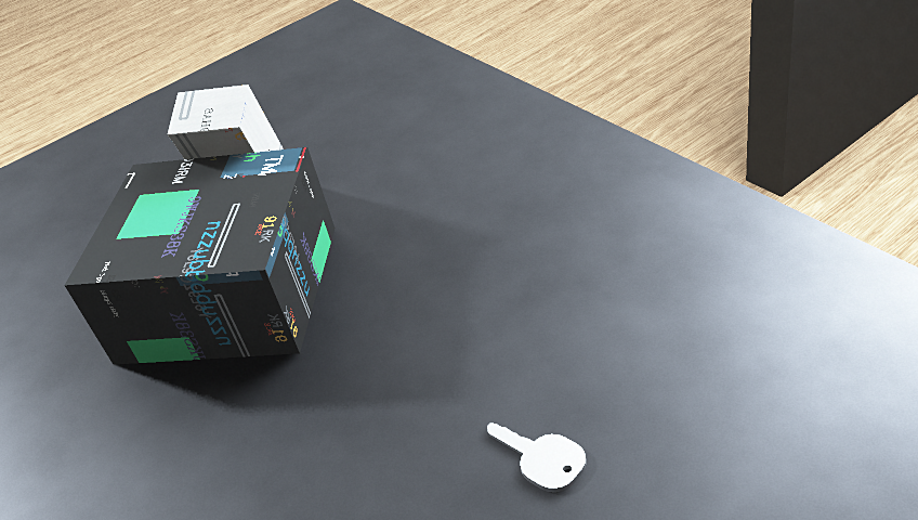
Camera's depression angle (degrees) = 40
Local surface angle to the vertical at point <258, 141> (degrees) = 0
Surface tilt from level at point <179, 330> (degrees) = 90
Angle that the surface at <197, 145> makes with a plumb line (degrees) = 16
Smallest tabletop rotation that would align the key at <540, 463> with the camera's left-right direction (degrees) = 41
